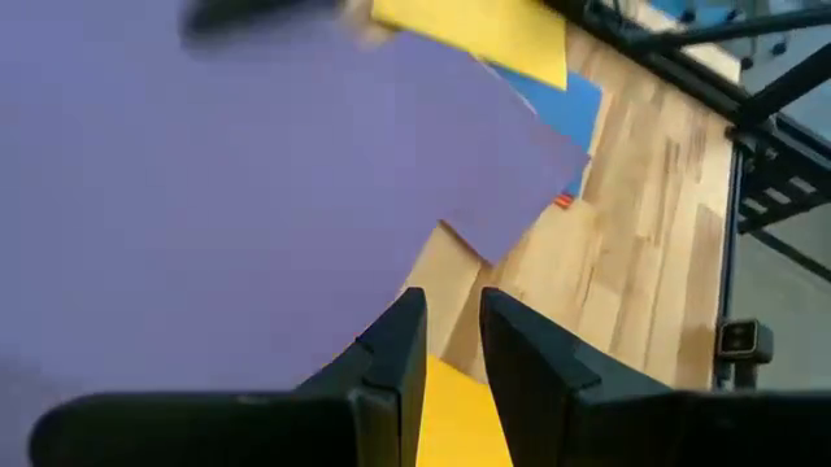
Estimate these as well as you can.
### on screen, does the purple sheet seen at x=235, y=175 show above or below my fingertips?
Above

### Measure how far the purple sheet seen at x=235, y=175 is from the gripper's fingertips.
Around 39.8 centimetres

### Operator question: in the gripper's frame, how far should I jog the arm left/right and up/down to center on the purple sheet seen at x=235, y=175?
Left by 20.4 centimetres, down by 3.4 centimetres

